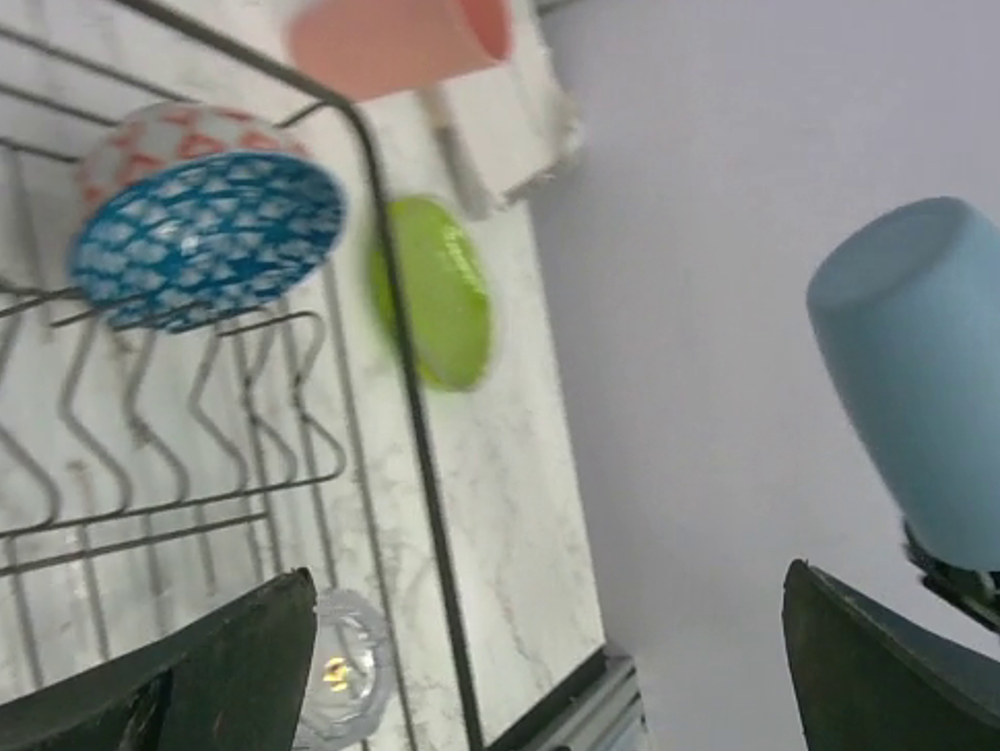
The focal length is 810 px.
**Someone sees this photo reflected in a mirror. Which half, left or right, should they look at to find the bowl near (211, 213)?**
right

**Which vertical edge of the picture, right or left, is nearest to the dish rack near (38, 564)?**
left

**Looking at this photo directly, which side of the picture is the dish rack near (38, 564) on, right or left?**
left

